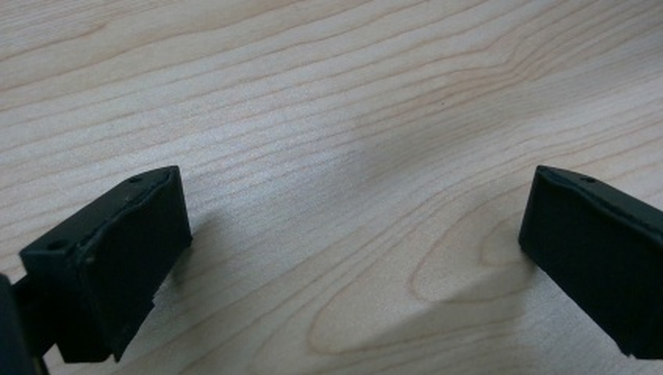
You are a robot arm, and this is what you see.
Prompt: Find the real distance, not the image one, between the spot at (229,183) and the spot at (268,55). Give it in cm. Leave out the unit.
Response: 5.9

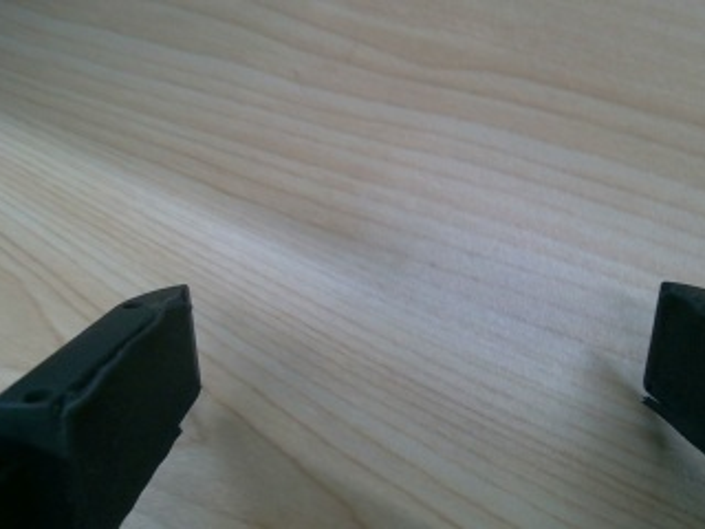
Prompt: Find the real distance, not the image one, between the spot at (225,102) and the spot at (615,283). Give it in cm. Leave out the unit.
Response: 12.2

